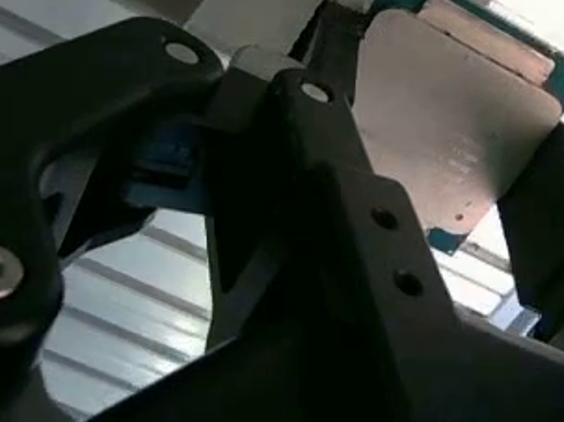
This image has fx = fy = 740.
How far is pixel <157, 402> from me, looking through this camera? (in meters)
0.069
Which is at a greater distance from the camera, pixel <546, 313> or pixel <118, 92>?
pixel <546, 313>
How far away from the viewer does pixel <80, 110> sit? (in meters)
0.090
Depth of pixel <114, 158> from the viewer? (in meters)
0.105
